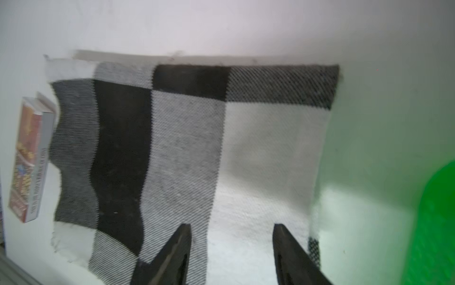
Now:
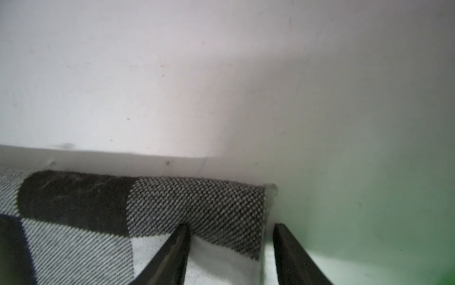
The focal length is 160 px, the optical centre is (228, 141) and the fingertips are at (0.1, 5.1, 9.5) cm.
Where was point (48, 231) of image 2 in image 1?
[169, 99]
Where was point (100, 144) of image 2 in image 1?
[204, 49]
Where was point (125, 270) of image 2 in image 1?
[217, 129]
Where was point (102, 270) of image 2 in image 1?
[201, 130]
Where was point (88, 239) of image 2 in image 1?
[196, 105]
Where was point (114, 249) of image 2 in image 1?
[213, 112]
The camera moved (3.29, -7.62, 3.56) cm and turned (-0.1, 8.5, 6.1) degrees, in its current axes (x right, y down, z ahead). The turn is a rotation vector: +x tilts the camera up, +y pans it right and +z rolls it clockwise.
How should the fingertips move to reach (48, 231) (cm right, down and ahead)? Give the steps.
Match in image 1: (169, 99)
Lens distortion: small, but non-square pixels can throw off triangulation
Depth ≈ 9.4 cm
Right of the camera ≈ -10.7 cm
Down from the camera ≈ 4.9 cm
From the fingertips = (right, down, depth) − fingertips = (-10.7, 4.9, 9.4) − (0.1, 5.1, 9.5) = (-10.8, -0.2, -0.1) cm
If I closed now, would that point be between the fingertips? no
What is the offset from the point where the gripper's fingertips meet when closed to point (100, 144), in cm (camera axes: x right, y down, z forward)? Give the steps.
Match in image 1: (204, 49)
Lens distortion: small, but non-square pixels can throw off triangulation
Depth ≈ 10.5 cm
Right of the camera = (x − centre x) × depth ÷ focal length = (100 − 228) × 10.5 ÷ 160 = -8.4 cm
Down from the camera = (y − centre y) × depth ÷ focal length = (144 − 141) × 10.5 ÷ 160 = 0.2 cm
From the fingertips = (right, down, depth) − fingertips = (-8.4, 0.2, 10.5) − (0.1, 5.1, 9.5) = (-8.5, -4.9, 1.0) cm
If I closed now, would that point be between the fingertips? no
